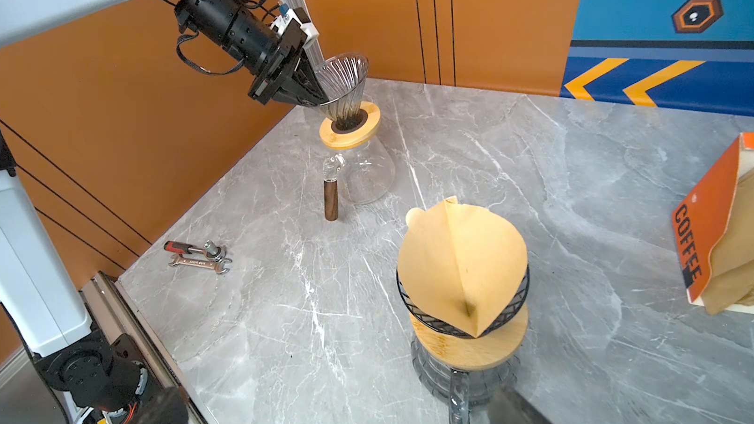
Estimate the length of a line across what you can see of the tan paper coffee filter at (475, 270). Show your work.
Physical span ≈ 8.8 cm
Opposite edges: (405, 236), (516, 291)
Span in pixels = sqrt((516 - 405)^2 + (291 - 236)^2) = 124 px
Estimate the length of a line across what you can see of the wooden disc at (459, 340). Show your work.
Physical span ≈ 8.2 cm
Opposite edges: (422, 344), (525, 334)
Span in pixels = sqrt((525 - 422)^2 + (344 - 334)^2) = 103 px
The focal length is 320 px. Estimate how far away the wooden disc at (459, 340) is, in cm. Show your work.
Depth = focal length * physical span / span in pixels = 320 * 8.2 / 103 = 25.5 cm
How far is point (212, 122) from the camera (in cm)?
74.7
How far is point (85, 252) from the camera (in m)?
0.649
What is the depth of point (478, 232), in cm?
24.9
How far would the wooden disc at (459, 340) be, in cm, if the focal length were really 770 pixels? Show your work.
Depth = focal length * physical span / span in pixels = 770 * 8.2 / 103 = 61.3 cm
